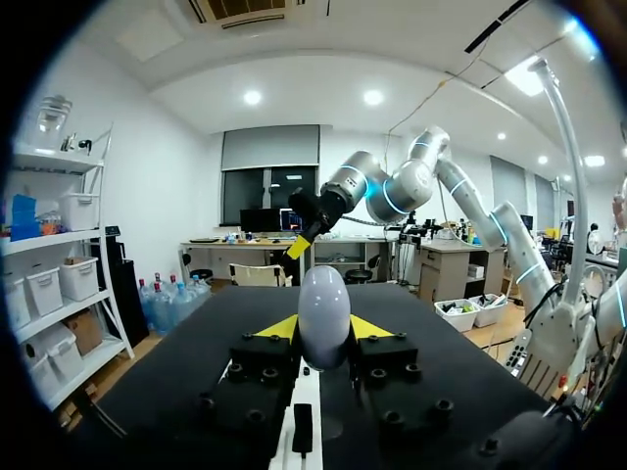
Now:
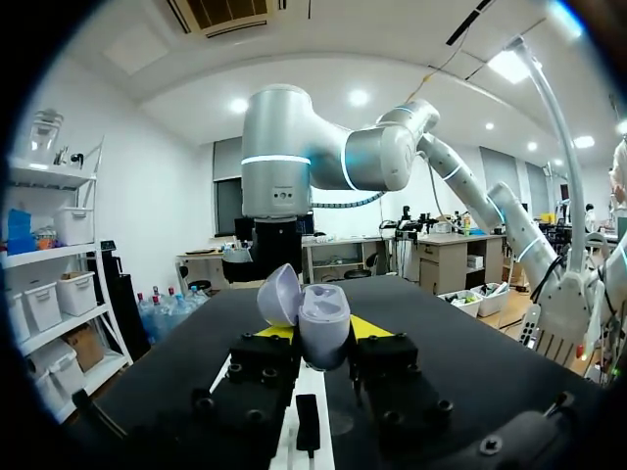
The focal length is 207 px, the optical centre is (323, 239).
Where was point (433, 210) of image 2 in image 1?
[439, 215]
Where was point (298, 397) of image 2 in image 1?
[295, 403]
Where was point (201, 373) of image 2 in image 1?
[201, 371]
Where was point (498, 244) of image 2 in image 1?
[500, 255]
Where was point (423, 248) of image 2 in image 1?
[426, 253]
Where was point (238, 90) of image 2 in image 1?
[252, 82]
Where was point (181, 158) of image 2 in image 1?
[191, 146]
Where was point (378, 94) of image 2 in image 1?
[393, 96]
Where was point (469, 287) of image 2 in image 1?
[468, 296]
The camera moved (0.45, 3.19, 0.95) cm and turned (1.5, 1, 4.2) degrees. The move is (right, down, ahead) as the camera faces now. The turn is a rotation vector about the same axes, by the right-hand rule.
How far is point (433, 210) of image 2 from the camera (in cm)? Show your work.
Match in image 1: (439, 215)
Lens distortion: too large to triangulate
Depth by eye ≈ 290.0 cm
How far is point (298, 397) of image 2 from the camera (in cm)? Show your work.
Match in image 1: (295, 403)
Lens distortion: too large to triangulate
Depth by eye ≈ 16.1 cm
